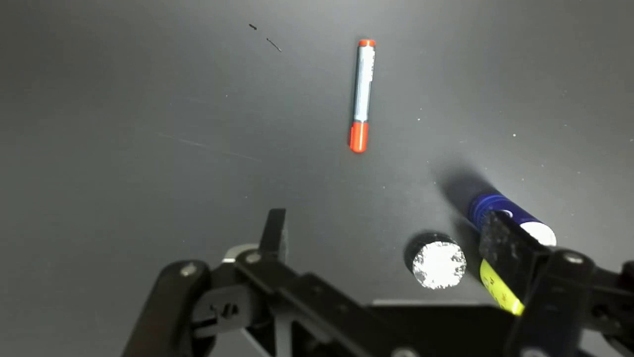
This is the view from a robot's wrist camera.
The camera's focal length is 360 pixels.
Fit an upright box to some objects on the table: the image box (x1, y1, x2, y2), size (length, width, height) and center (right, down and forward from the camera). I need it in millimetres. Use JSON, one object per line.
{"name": "red and white marker", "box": [350, 39, 375, 153], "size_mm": [130, 21, 16], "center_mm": [55, -98, 443]}

